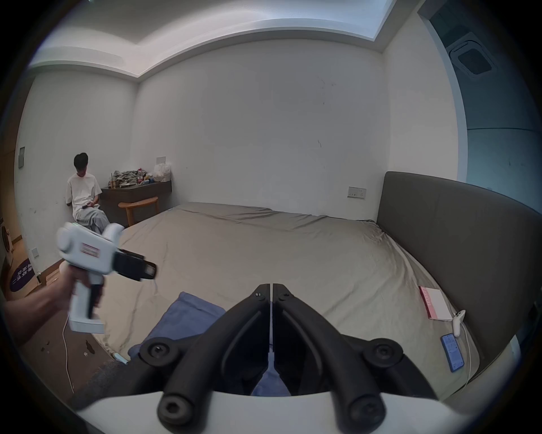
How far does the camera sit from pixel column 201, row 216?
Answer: Maybe 125.6 cm.
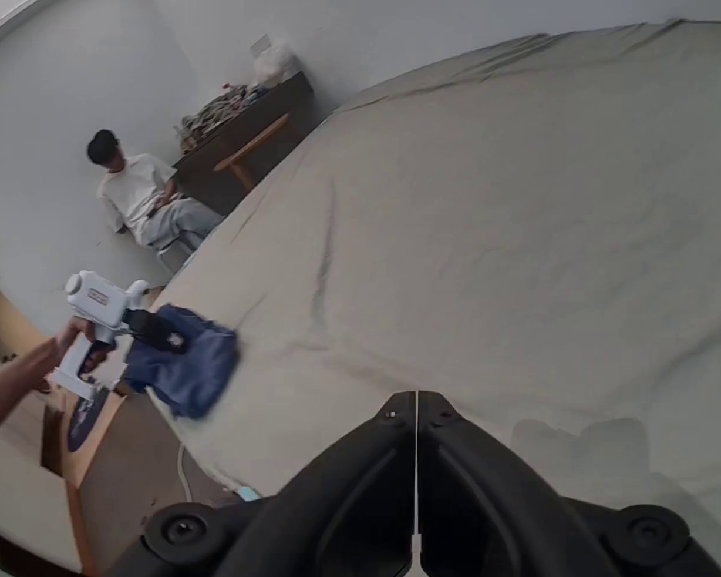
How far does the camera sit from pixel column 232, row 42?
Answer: Maybe 158.3 cm.
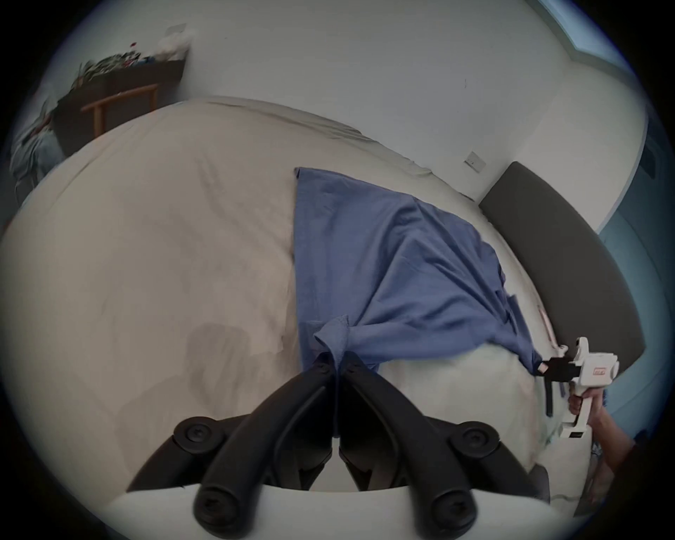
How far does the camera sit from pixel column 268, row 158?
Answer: Maybe 35.5 cm.
